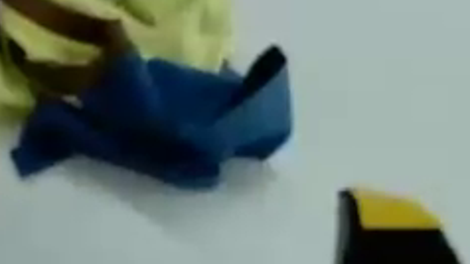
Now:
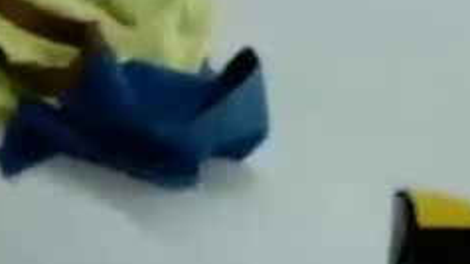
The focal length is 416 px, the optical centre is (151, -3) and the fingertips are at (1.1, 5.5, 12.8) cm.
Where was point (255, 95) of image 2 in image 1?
[281, 95]
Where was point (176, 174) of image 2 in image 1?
[197, 175]
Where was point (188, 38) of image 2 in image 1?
[209, 37]
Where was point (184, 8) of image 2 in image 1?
[205, 8]
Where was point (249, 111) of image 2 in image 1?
[274, 111]
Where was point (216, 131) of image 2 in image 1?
[239, 131]
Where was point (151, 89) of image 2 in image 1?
[175, 88]
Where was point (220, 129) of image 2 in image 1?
[243, 128]
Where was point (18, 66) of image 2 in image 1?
[37, 64]
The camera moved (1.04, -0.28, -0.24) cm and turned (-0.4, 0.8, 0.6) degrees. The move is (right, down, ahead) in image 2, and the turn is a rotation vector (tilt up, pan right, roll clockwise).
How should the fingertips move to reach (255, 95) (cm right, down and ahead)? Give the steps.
In image 1: (281, 95)
Lens distortion: too large to triangulate
Depth by eye ~ 20.8 cm
Right of the camera ~ 5.4 cm
Down from the camera ~ 5.1 cm
From the fingertips = (right, down, depth) - fingertips = (5.4, 5.1, 20.8) - (1.1, 5.5, 12.8) = (4.3, -0.4, 8.0) cm
Is that point where the fingertips would close? no
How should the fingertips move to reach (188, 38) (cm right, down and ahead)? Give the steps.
In image 1: (209, 37)
Lens distortion: too large to triangulate
Depth by eye ~ 29.0 cm
Right of the camera = (x - centre x) * depth / focal length = (188 - 151) * 29.0 / 416 = 2.6 cm
Down from the camera = (y - centre y) * depth / focal length = (38 - (-3)) * 29.0 / 416 = 2.9 cm
From the fingertips = (right, down, depth) - fingertips = (2.6, 2.9, 29.0) - (1.1, 5.5, 12.8) = (1.5, -2.6, 16.2) cm
Is that point where the fingertips would close? no
